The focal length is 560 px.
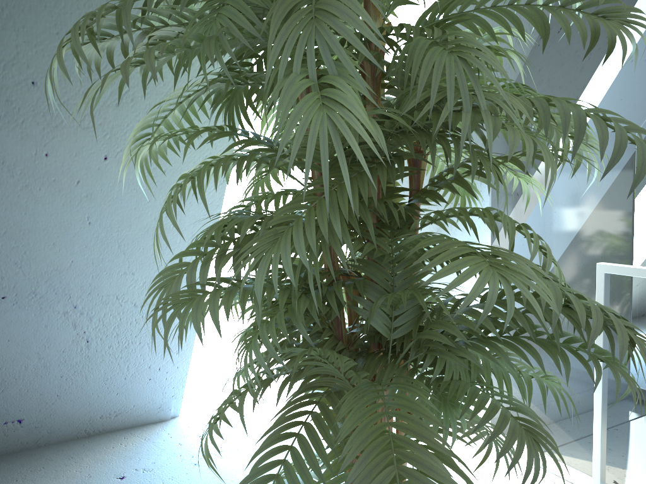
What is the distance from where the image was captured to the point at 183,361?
8.30 ft

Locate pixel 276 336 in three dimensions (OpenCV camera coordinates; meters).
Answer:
(-0.07, 0.15, 0.88)

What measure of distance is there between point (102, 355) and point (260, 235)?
5.66ft

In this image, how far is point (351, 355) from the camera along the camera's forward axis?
1.03 meters

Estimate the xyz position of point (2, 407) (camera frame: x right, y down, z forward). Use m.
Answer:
(-1.29, 0.66, 2.25)

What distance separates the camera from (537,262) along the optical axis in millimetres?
2170

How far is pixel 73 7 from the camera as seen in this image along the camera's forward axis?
55.1 inches

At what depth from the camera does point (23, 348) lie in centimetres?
208

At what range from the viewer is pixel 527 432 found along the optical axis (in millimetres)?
779

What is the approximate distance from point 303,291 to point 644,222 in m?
1.34

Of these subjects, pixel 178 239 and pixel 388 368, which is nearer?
pixel 388 368

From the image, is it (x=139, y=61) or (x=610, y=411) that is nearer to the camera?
(x=139, y=61)

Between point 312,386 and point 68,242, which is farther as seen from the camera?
point 68,242

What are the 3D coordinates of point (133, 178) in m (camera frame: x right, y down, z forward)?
(-0.61, -0.20, 1.80)

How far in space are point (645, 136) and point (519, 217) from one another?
1.87 feet

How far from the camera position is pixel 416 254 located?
98cm

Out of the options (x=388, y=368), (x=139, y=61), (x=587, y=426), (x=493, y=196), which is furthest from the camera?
(x=493, y=196)

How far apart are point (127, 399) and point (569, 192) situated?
207 centimetres

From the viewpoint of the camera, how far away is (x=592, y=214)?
1.95 m

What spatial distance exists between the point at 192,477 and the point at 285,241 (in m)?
1.75

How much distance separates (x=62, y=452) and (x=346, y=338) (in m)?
1.97

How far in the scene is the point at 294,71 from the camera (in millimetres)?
684

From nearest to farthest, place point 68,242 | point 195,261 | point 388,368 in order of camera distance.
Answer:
point 195,261 → point 388,368 → point 68,242
